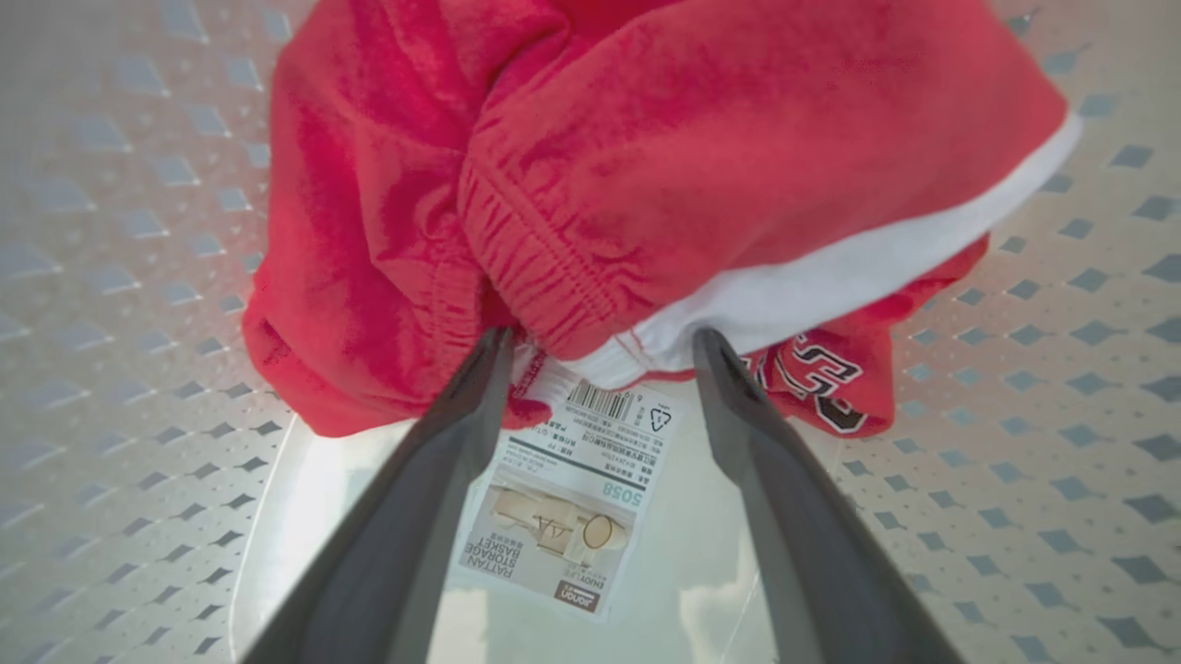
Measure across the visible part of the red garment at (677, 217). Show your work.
Actual span ≈ 16.6 cm
Endpoints: (269, 217), (1000, 217)
Span in pixels = 1000 − 269 = 731 px
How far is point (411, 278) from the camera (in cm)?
11.3
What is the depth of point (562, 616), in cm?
16.6
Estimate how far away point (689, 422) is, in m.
0.175
